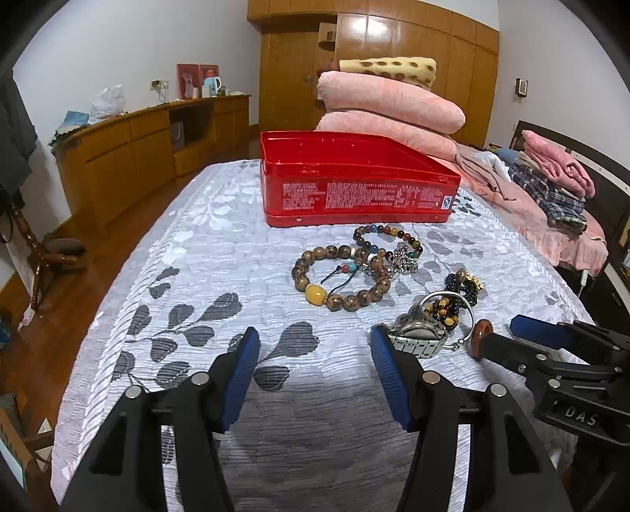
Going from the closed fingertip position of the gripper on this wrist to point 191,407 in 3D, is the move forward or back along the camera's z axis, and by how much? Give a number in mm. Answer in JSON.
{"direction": "back", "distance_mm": 73}

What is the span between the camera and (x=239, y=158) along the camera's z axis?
2.016m

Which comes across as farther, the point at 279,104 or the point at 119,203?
the point at 279,104

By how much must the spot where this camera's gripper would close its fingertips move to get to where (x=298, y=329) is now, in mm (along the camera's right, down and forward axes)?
(-11, 4, 23)

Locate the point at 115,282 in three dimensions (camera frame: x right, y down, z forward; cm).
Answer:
(-18.4, 1.3, 16.8)

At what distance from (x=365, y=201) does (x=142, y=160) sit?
162.4 cm

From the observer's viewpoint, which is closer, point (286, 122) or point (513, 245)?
point (513, 245)

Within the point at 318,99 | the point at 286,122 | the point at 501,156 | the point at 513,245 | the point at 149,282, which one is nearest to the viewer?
the point at 149,282

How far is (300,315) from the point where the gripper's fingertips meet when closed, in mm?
34

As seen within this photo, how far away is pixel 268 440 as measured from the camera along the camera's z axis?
0.097 m

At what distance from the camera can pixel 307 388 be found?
0.402 ft

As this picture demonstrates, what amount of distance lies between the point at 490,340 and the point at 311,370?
11.6cm

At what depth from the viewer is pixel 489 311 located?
0.174 metres

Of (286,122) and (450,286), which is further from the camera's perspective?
(286,122)

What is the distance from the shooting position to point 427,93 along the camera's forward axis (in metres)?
0.744

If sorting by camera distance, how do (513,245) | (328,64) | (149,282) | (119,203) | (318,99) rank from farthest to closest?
(318,99) > (119,203) > (328,64) > (513,245) > (149,282)

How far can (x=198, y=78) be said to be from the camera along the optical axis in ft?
5.791

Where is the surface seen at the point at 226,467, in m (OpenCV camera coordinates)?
(-0.043, 0.096, 0.082)

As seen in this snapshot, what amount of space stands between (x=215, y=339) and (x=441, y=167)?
13.60 inches

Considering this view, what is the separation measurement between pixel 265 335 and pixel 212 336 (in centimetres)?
3.6

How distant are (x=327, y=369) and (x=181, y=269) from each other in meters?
0.146

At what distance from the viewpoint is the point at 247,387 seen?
0.300ft

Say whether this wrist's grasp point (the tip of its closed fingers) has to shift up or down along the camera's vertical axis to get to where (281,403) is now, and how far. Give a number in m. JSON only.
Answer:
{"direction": "down", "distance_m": 0.037}

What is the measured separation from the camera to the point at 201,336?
5.50 inches

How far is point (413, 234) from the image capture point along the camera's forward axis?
0.260 metres

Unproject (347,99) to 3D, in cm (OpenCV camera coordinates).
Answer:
(13.4, -69.2, 81.4)

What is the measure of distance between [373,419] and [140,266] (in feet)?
0.734
